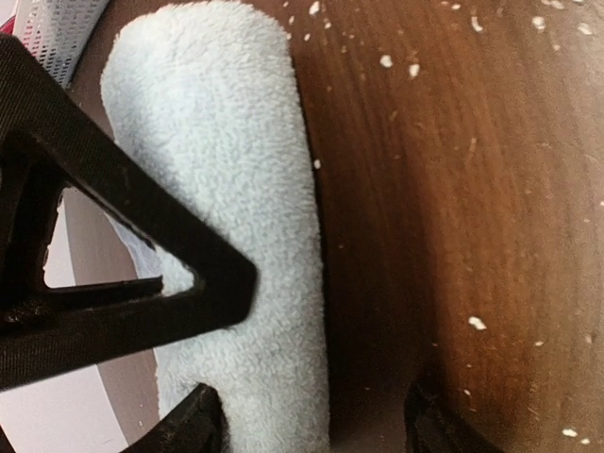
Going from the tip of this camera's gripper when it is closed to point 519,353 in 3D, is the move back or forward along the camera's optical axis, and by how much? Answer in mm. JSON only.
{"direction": "back", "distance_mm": 21}

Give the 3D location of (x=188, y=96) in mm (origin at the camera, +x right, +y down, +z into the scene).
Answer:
(-32, -36, 73)

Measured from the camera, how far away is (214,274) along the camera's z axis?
0.229ft

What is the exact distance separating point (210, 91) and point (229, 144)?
1.6 cm

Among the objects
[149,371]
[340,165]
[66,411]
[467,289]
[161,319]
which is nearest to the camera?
[161,319]

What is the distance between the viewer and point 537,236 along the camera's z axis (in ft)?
0.223

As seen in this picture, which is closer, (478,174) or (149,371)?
(478,174)

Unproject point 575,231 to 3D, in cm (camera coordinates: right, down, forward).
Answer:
(6.7, -0.1, 6.1)

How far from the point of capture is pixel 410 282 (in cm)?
9.2

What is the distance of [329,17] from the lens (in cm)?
9.6

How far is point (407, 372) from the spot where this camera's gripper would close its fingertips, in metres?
0.032

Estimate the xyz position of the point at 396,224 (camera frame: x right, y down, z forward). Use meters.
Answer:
(0.026, -0.004, 0.092)

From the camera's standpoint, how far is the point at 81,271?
35.6 cm

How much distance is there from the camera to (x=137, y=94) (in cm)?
7.4

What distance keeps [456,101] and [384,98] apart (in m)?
0.022

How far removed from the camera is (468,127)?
76 mm

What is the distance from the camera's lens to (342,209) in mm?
103

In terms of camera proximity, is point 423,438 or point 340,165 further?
point 340,165

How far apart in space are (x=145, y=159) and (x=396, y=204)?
73 mm

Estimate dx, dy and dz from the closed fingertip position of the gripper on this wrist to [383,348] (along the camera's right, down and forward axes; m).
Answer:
(0.023, -0.015, 0.006)

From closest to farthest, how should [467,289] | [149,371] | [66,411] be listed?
1. [467,289]
2. [149,371]
3. [66,411]

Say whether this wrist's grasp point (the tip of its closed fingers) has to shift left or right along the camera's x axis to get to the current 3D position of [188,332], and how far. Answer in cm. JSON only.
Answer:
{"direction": "left", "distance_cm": 2.8}

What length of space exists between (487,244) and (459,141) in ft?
0.096

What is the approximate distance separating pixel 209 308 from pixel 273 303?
20mm

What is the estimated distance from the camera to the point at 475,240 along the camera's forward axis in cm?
7.9

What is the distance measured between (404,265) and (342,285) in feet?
0.078
